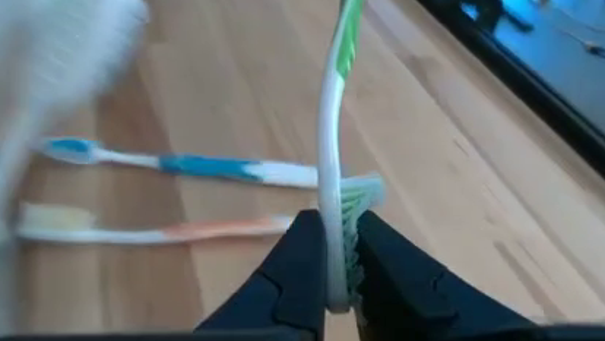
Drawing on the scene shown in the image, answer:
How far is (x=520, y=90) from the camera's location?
0.436 meters

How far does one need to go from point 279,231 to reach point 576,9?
3.830 metres

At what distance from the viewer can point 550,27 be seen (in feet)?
9.904

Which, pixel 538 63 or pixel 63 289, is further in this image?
pixel 538 63

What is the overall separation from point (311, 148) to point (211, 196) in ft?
0.272

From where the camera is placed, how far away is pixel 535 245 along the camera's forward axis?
0.978 feet

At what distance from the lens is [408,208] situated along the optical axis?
0.298 m

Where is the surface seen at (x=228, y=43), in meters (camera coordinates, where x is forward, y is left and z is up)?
(0.399, 0.063, 0.109)

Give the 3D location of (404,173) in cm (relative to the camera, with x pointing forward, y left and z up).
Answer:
(32.2, -6.9, -0.2)

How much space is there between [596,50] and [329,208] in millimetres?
3406

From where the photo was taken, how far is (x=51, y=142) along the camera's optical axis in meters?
0.274

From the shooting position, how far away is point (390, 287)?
7.1 centimetres

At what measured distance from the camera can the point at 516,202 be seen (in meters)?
0.325

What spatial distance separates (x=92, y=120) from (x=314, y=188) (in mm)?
147

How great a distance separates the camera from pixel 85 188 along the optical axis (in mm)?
256

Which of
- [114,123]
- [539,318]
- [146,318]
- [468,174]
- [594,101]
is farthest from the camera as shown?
[594,101]

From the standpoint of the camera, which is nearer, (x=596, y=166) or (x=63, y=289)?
(x=63, y=289)

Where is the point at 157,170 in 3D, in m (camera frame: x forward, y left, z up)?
(0.276, 0.085, 0.000)

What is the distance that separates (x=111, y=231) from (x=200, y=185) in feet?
0.187

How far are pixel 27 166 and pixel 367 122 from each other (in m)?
0.228

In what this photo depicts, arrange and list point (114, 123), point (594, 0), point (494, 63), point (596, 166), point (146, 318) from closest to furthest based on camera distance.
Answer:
point (146, 318), point (114, 123), point (596, 166), point (494, 63), point (594, 0)

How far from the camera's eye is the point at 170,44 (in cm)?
37.8

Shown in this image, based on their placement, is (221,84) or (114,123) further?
(221,84)
